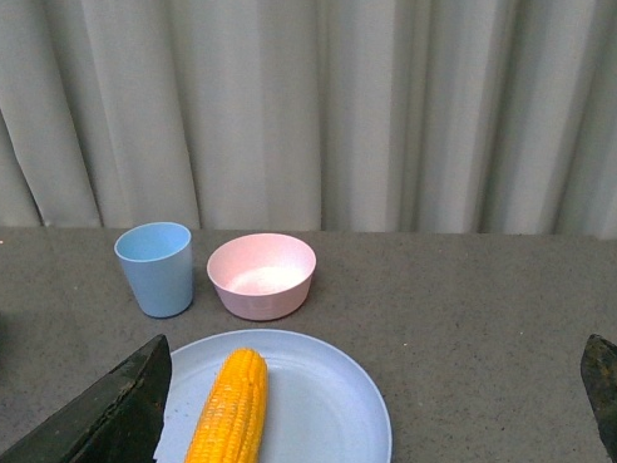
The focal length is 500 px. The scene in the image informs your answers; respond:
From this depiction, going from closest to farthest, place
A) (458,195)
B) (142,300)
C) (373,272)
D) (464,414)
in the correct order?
1. (464,414)
2. (142,300)
3. (373,272)
4. (458,195)

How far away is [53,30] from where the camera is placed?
606 millimetres

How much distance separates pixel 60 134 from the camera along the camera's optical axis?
25.63 inches

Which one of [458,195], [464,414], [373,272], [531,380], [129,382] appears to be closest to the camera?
[129,382]

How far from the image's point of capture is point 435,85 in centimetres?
62.7

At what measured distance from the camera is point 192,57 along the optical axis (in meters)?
0.604

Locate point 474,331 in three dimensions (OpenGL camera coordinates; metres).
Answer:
(0.172, -0.104, -0.509)

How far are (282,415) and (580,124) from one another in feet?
1.692

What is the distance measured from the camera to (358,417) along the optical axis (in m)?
0.408

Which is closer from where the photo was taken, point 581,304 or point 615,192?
point 581,304

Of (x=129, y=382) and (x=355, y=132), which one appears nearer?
(x=129, y=382)

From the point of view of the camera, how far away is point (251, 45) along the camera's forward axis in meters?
0.573

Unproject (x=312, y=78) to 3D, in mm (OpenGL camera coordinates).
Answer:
(6, 187, -610)

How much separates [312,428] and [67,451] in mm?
367

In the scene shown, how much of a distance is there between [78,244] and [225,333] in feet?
1.050

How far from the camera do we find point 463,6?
568 millimetres

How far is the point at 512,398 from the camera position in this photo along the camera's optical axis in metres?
0.433

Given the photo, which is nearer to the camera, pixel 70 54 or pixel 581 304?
pixel 581 304

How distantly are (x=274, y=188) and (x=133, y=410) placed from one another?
596mm

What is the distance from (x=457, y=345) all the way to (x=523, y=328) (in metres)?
0.079

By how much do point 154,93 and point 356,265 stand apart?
12.72 inches

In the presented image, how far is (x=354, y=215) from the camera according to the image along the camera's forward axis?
0.702 m

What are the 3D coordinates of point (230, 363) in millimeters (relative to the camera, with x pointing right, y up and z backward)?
(-65, -111, -420)
